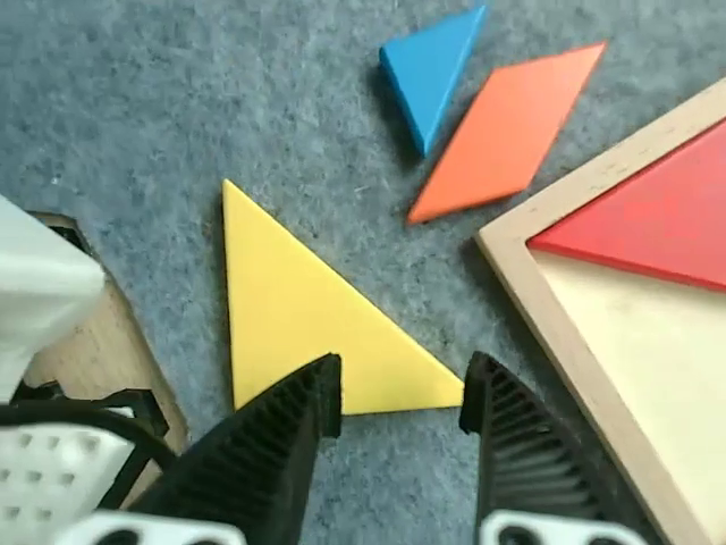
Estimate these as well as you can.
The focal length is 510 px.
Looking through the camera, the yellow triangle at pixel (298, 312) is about 14.7 centimeters away.
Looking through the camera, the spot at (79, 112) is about 15.4 centimeters away.
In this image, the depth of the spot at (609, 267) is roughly 14.4 centimeters.
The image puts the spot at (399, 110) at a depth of 15.2 centimeters.
